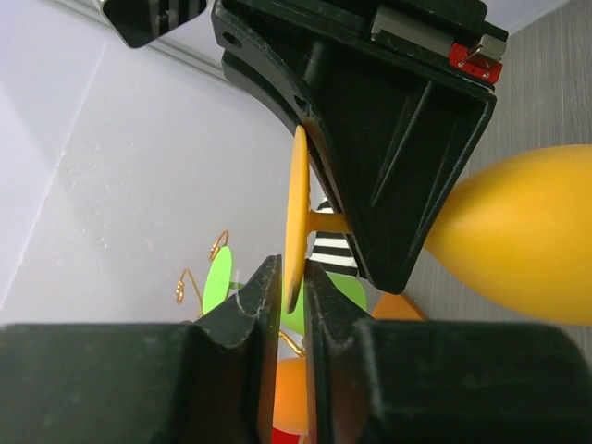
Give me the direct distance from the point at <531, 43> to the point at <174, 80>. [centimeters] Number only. 67.8
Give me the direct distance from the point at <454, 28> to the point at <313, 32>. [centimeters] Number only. 4.7
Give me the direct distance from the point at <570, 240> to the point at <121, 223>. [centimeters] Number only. 74.3
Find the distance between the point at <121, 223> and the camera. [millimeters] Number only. 718
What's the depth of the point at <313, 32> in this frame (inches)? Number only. 4.6
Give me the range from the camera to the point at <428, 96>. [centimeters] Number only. 12.4
